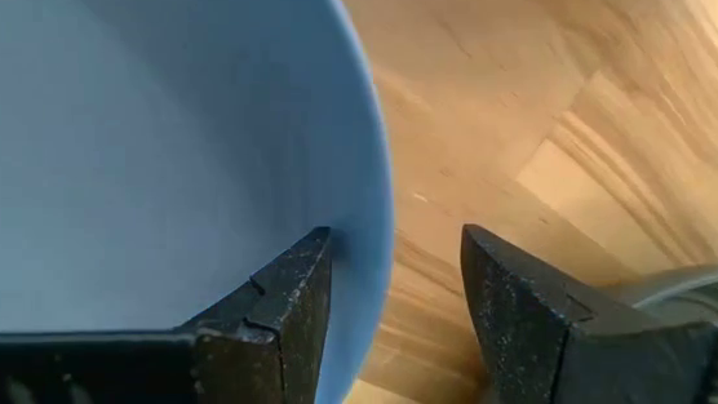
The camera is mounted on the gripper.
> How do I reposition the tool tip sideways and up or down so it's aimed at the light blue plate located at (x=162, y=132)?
62 mm left; 27 mm up
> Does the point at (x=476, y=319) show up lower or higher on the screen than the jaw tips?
Lower
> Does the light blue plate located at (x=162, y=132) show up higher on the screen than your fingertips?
Yes
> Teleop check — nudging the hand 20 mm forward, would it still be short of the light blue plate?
No
